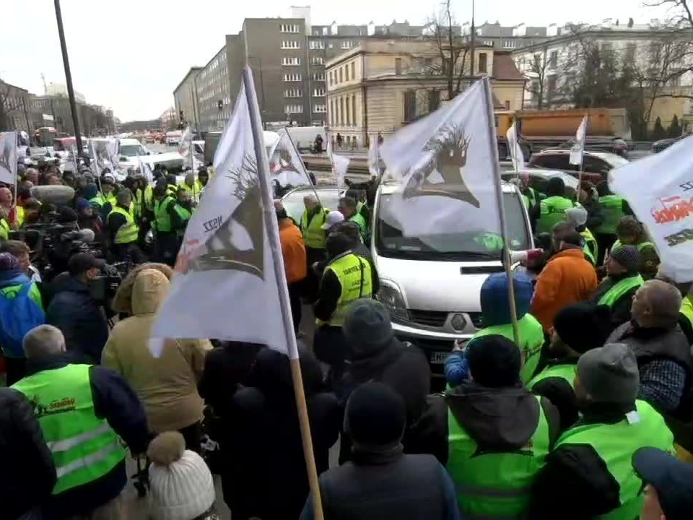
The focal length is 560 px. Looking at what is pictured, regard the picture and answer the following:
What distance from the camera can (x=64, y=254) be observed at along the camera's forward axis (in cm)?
579

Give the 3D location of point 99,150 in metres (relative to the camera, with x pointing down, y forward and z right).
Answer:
(-2.71, 13.74, -6.11)

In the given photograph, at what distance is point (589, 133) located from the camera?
25506 mm

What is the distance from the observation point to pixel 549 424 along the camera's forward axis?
7.76 feet

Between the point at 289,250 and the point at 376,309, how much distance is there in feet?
11.8

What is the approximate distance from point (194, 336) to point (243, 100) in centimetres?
99

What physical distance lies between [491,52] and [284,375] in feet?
178

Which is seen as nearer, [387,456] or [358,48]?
[387,456]

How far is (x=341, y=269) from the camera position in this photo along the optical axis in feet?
15.2

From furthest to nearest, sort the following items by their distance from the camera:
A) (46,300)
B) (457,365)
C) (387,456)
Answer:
(46,300) > (457,365) > (387,456)

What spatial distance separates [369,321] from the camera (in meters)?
2.91

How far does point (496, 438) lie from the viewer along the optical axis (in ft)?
7.38

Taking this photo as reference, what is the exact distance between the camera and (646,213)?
2.69 m

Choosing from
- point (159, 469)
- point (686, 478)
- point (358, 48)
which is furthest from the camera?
point (358, 48)

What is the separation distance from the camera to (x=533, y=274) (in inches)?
231

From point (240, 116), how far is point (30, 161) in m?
29.5

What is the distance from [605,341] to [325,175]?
70.5 ft

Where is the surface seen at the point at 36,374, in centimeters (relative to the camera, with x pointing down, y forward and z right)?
(54, 260, -146)

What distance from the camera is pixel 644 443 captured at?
2167mm

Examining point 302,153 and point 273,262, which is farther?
point 302,153

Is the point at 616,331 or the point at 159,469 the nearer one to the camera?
the point at 159,469

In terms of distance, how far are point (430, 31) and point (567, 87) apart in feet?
48.4

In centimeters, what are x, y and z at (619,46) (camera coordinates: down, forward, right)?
(-2638, 6960, 3366)
